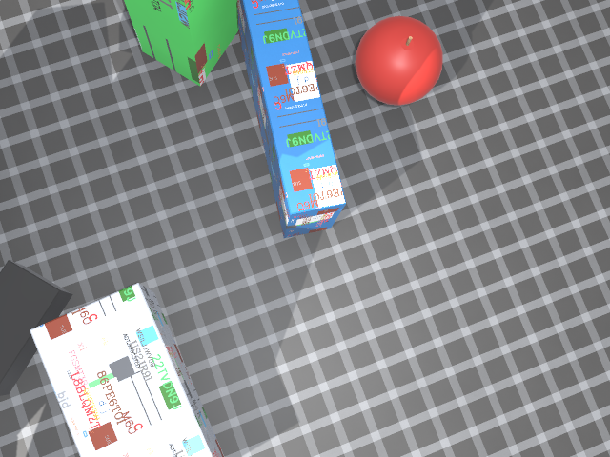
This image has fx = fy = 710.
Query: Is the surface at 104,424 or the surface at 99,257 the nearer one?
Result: The surface at 104,424
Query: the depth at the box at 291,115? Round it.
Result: Roughly 47 cm
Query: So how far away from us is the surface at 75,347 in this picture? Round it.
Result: Roughly 45 cm
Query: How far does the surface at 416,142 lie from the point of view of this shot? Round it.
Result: Roughly 57 cm
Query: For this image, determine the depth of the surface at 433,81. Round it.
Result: Roughly 54 cm
